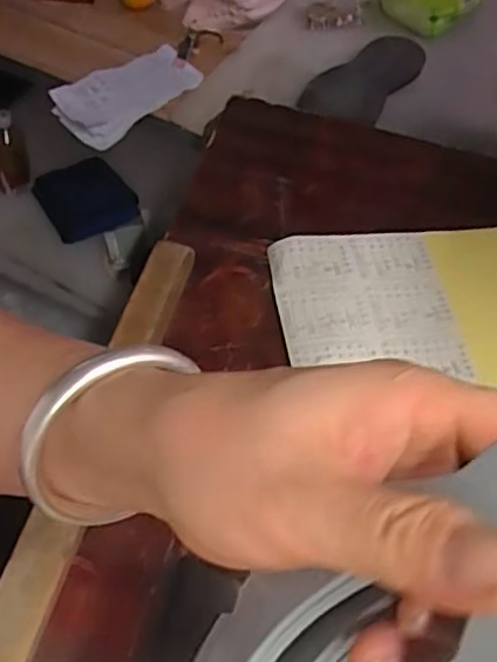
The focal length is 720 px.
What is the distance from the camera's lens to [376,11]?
106.8 centimetres

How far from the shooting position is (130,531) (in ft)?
1.533

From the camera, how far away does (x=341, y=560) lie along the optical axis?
0.546ft

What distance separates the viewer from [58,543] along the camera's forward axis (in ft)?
1.426

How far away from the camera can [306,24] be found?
1.053 metres

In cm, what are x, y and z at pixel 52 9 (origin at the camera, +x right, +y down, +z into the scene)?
(-30.1, -49.2, 103.6)

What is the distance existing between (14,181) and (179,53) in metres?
0.470

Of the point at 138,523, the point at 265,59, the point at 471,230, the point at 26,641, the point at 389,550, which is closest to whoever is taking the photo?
the point at 389,550

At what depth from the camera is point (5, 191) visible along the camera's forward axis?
4.336 ft

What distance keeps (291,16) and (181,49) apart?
0.173m

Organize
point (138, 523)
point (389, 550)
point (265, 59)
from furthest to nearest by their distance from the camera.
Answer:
point (265, 59) → point (138, 523) → point (389, 550)

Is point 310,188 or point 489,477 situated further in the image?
point 310,188

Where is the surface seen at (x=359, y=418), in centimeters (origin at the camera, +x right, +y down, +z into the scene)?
(2.7, 2.1, 18.4)

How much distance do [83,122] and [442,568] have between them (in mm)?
887

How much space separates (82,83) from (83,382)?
2.668 feet

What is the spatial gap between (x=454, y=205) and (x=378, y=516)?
52.7 centimetres

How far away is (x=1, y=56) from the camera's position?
0.959m

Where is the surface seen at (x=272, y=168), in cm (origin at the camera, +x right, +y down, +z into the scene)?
(2.1, -15.0, 64.9)

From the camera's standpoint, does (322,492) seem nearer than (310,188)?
Yes

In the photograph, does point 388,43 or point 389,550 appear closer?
point 389,550

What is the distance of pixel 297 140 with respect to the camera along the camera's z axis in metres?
0.669

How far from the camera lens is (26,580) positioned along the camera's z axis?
427mm
